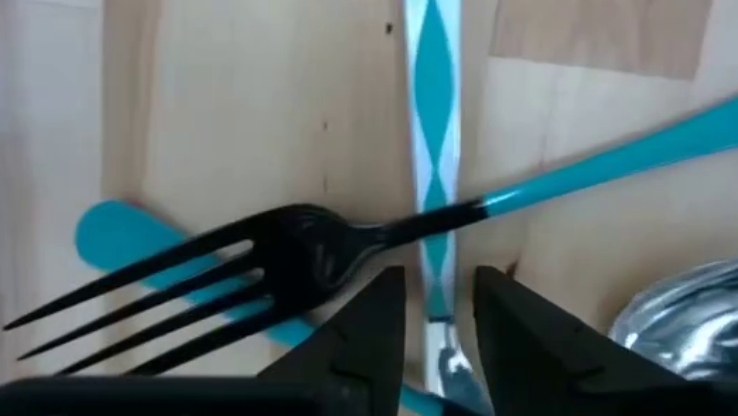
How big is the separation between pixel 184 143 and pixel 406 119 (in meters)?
0.051

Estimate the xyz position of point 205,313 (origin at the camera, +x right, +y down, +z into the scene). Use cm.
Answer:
(-3.8, 2.5, 11.1)

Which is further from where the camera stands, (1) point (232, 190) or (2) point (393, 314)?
(1) point (232, 190)

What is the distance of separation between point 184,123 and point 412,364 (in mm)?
77

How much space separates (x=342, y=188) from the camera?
104mm

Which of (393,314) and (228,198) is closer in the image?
(393,314)

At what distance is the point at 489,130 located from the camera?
9.9 centimetres

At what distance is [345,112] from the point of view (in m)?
0.102

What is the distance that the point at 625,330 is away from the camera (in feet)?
0.331

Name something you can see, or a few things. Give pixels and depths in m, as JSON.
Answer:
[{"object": "fork", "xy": [311, 251], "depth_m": 0.103}, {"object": "teal-and-white patterned handle", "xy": [433, 92], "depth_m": 0.097}, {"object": "plain teal handle", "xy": [649, 163], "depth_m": 0.094}]

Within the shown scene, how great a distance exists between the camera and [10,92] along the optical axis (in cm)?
10.9

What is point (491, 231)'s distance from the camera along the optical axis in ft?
0.337

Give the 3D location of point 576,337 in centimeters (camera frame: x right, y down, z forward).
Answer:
(3.2, 2.0, 6.8)

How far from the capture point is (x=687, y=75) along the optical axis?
3.64 inches

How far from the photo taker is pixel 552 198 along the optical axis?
98 millimetres

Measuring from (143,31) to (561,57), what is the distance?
0.091m
